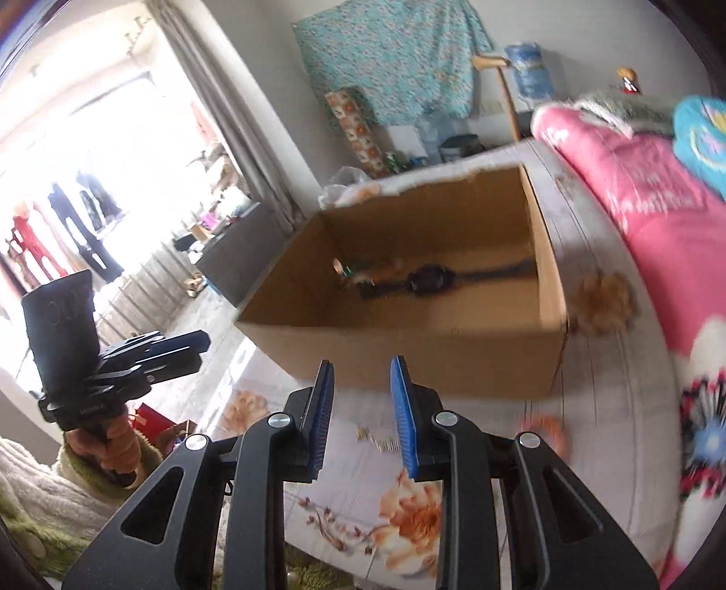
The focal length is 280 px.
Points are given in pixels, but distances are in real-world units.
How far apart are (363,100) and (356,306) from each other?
2.031 m

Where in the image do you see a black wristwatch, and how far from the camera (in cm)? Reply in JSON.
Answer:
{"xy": [427, 277], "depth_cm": 34.3}

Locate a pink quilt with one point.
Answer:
[657,213]

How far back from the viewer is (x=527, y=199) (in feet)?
0.851

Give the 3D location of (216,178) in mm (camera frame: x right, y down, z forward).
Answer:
(-1099, -935, 1793)

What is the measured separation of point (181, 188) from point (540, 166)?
273.3cm

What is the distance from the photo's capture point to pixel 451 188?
0.999ft

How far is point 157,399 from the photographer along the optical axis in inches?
56.40

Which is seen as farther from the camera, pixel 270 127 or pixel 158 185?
pixel 158 185

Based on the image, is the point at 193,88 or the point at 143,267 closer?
the point at 193,88

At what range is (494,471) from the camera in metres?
0.061

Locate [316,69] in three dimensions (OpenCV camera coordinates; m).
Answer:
(-0.338, -1.782, 1.589)

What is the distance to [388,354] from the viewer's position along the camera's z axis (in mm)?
197

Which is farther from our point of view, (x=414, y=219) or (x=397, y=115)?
(x=397, y=115)

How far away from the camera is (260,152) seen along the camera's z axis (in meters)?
1.635

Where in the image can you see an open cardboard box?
[409, 358]

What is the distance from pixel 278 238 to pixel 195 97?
1.264m

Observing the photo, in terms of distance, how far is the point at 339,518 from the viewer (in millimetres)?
198

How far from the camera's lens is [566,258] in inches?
10.26

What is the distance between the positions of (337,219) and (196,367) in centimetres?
30.1
